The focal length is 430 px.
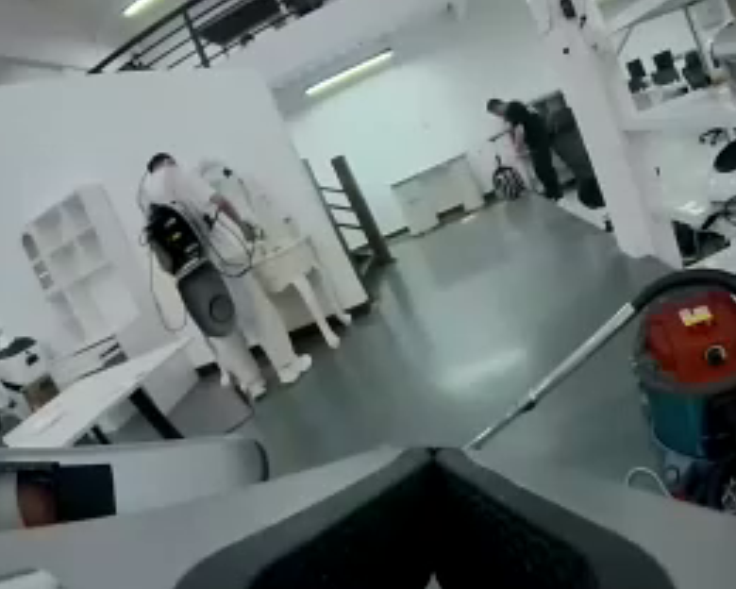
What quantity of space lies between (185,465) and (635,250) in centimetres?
236.9

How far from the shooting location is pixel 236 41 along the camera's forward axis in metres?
4.379

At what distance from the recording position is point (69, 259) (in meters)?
3.386

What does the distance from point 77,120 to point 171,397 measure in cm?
232.6

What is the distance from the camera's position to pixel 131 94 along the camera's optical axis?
298.3cm

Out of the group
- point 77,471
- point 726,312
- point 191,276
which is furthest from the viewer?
point 191,276

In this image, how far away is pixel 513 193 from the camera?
4.796 meters

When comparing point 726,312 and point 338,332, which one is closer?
point 726,312

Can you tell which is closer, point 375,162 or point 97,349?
point 97,349

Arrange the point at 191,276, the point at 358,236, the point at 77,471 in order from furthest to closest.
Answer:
1. the point at 358,236
2. the point at 191,276
3. the point at 77,471

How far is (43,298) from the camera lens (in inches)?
137.83

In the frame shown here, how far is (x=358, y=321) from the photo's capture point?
3.269 meters

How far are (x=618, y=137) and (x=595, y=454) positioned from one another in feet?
4.716

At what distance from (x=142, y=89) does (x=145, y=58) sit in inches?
87.04

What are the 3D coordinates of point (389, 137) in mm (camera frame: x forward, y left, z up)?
(5078, -233, 1943)

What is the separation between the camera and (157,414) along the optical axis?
140.8cm

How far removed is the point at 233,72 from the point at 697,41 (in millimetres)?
3062

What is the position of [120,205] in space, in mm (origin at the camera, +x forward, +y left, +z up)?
(3225, 2001, 662)

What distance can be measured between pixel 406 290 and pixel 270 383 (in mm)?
1280

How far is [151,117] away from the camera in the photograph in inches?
119.38

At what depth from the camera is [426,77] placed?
4.841m

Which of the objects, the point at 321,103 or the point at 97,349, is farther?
the point at 321,103

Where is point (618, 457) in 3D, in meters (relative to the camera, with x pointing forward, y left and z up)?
(1.053, -0.680, -0.476)
